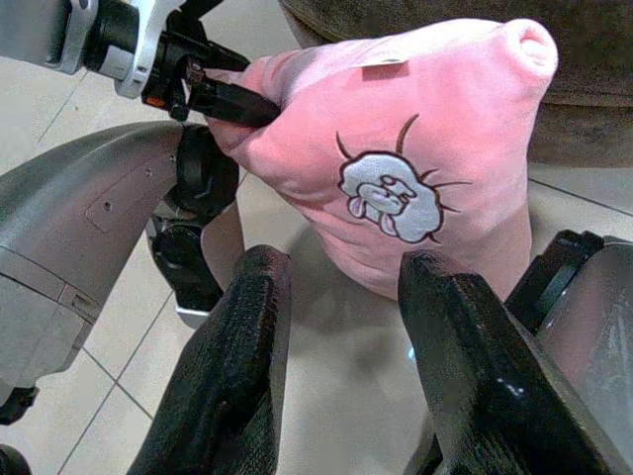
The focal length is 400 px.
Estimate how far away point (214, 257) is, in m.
0.423
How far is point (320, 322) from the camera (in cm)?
59.0
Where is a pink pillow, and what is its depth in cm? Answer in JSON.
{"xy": [399, 138], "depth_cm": 24.6}
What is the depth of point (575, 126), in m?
0.411
